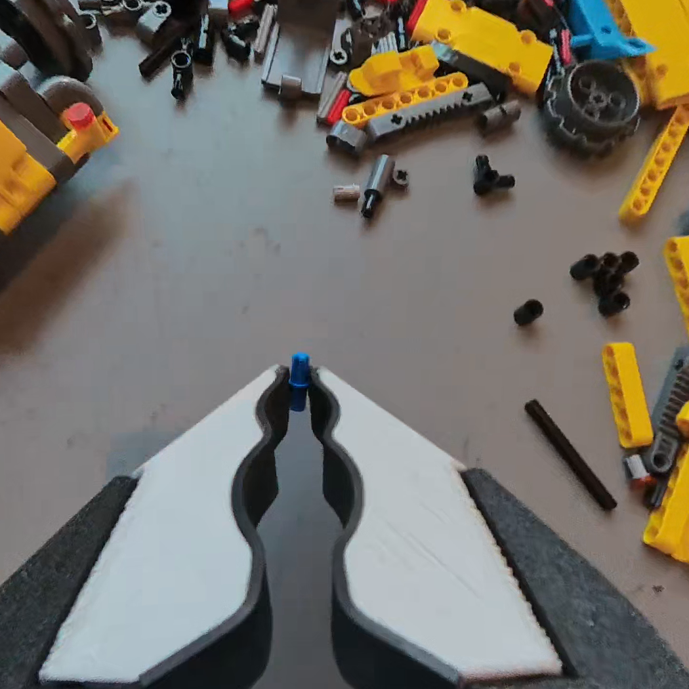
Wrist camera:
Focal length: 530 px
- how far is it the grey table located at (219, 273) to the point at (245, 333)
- 0.025 meters
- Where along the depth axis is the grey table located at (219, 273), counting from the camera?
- 0.198 meters
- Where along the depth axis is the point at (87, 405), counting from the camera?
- 0.172 meters
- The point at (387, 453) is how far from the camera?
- 0.100 meters
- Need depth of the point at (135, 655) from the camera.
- 0.058 meters
